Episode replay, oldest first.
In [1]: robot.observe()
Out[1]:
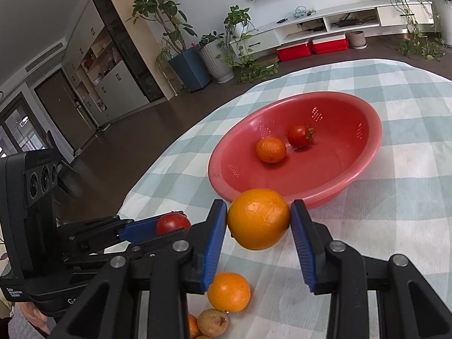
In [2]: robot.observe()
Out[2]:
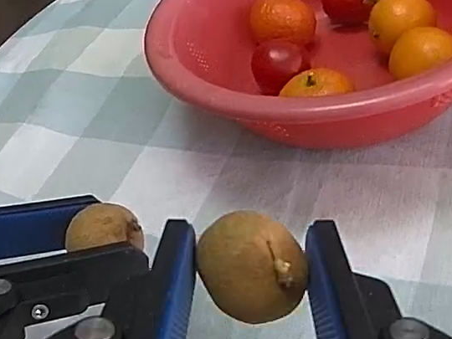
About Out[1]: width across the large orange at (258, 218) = 4 centimetres
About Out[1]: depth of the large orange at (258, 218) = 11 centimetres
